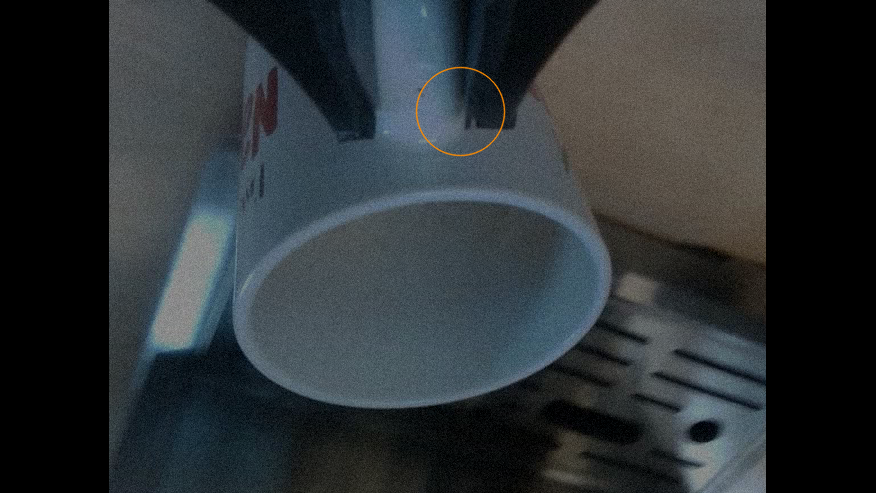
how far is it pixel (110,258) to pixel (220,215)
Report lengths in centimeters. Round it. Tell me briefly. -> 11 cm or so.
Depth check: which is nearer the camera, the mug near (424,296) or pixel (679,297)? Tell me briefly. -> The mug near (424,296), I think.
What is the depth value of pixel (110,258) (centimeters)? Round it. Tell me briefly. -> Approximately 36 cm.
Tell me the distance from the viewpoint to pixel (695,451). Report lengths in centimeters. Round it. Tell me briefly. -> 38 cm from the camera.
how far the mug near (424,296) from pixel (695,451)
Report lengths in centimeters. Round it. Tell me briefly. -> Just about 26 cm.
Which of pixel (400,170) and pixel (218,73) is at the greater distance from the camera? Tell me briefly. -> Farther: pixel (218,73)
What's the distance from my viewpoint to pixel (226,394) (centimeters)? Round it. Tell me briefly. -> 32 cm or so.
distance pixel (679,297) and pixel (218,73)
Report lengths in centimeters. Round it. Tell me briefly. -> About 23 cm.
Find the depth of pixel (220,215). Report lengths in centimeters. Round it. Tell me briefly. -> It's about 29 cm away.
